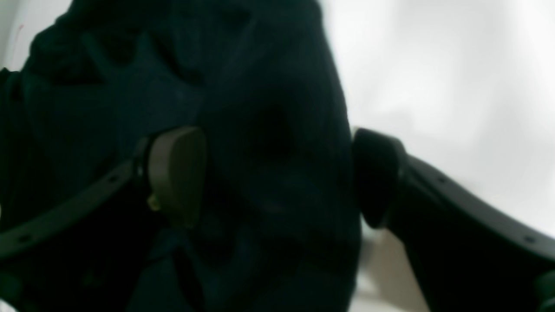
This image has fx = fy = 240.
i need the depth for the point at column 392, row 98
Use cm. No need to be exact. about 12 cm
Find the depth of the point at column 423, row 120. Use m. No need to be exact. about 0.12 m
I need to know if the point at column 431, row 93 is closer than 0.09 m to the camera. no
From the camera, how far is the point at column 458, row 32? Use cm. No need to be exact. about 11 cm
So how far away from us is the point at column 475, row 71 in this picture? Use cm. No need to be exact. about 11 cm
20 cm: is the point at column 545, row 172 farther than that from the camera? no
